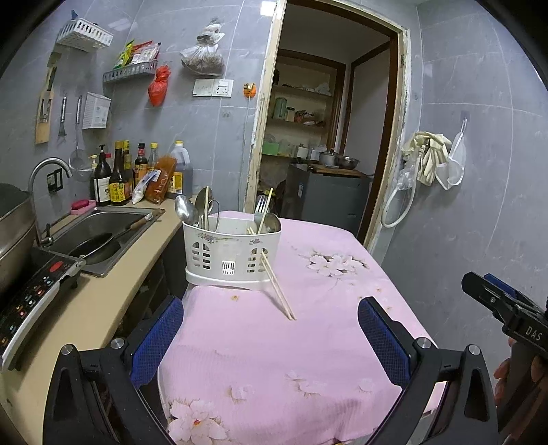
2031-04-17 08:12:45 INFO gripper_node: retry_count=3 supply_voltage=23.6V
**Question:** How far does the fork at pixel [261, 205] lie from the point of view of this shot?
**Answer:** 43.0 cm or so.

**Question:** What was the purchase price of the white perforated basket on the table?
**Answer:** The purchase price of the basket cannot be determined from the photo.

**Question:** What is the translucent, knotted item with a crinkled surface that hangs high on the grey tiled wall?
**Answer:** It appears to be a tied plastic bag with something inside.

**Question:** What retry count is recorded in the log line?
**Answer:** 3 retries

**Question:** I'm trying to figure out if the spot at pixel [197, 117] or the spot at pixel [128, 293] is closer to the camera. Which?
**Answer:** It's the spot at pixel [128, 293].

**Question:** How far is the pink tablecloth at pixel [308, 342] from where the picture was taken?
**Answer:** I'd say 31.1 cm.

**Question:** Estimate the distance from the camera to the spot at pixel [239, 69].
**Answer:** The spot at pixel [239, 69] sits about 69.3 cm away.

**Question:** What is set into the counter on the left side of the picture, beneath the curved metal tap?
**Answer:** A metal sink

